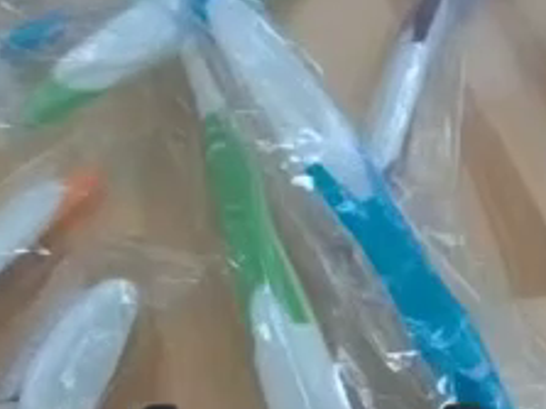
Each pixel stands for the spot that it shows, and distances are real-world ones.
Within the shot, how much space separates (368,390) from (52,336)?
0.056 meters

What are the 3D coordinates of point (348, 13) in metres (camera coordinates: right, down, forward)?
(0.020, -0.051, 0.221)

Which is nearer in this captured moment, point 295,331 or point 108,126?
point 295,331

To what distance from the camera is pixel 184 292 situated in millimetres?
152

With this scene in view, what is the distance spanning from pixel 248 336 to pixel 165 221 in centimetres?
3.3

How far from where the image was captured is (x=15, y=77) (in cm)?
18.0

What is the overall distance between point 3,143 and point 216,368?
6.9 cm

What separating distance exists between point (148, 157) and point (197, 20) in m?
0.031

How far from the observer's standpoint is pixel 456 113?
19.8cm

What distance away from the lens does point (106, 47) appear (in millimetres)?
169

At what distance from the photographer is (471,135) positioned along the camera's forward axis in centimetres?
19.3

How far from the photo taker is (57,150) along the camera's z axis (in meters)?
0.174

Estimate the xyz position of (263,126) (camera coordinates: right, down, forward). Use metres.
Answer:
(-0.002, -0.015, 0.160)

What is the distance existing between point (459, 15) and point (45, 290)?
140mm

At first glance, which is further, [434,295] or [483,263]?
[483,263]

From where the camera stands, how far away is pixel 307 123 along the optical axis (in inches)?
6.23

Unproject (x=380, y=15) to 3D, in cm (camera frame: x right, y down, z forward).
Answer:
(2.9, -5.0, 22.2)

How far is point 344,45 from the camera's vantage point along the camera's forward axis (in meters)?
0.212

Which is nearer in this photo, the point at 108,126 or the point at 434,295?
the point at 434,295

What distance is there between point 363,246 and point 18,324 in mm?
64

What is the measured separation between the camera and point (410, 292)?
0.466 feet
